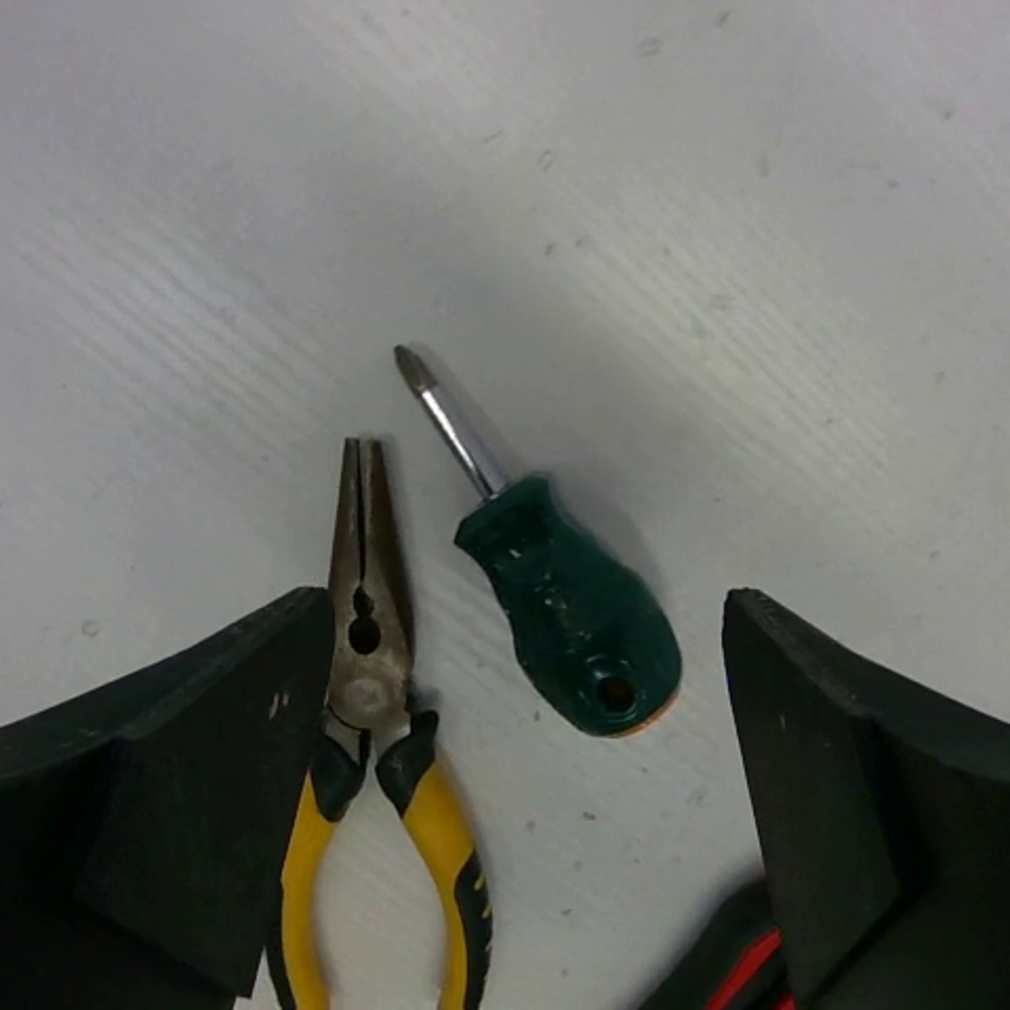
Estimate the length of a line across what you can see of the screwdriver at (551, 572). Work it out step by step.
Actual span ≈ 9.6 cm
Edges: (413, 352), (645, 723)
Span in pixels = √((645 - 413)² + (723 - 352)²) = 438 px
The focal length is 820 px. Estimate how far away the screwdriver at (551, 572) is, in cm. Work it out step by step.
Depth = focal length × actual span / span in pixels = 820 × 9.6 / 438 = 18.0 cm
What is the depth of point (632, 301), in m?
0.18
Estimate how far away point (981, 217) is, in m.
0.18
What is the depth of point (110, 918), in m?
0.08
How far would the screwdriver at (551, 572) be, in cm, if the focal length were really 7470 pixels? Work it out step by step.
Depth = focal length × actual span / span in pixels = 7470 × 9.6 / 438 = 163.7 cm
